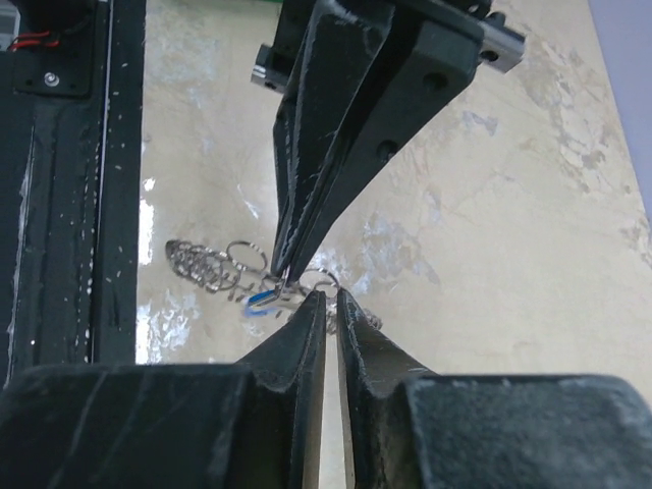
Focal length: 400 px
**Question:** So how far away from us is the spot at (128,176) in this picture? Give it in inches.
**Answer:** Around 16.8 in.

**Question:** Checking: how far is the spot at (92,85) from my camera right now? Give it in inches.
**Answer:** 17.2 in.

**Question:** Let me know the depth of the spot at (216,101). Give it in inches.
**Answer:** Estimated at 18.6 in.

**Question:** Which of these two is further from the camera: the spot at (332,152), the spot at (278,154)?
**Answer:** It's the spot at (278,154).

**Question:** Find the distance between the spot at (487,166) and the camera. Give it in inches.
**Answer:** It's roughly 21.5 in from the lens.

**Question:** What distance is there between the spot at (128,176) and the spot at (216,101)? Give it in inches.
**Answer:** Around 5.3 in.

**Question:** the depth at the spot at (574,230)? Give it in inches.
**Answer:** The spot at (574,230) sits about 21.9 in away.

